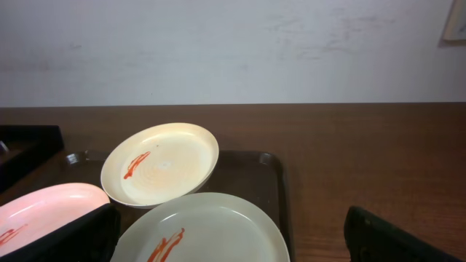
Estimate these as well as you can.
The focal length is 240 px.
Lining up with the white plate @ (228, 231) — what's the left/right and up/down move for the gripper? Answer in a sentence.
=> Move 0.3 centimetres left and 16.0 centimetres down to align with the white plate @ (228, 231).
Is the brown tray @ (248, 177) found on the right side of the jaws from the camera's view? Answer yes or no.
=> yes
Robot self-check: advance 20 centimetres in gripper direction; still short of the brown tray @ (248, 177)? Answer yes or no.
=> yes
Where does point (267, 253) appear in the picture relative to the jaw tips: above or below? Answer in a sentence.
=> Point (267, 253) appears below the jaw tips in the picture.
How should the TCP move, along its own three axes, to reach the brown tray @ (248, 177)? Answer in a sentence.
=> Using the gripper's own axes, the move from the fingertips to the brown tray @ (248, 177) is 2.6 centimetres right, 15.1 centimetres down and 23.7 centimetres forward.
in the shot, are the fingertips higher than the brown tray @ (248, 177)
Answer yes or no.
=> No.
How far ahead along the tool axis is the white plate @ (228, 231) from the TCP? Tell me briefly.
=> Roughly 13.7 centimetres ahead of the tips.
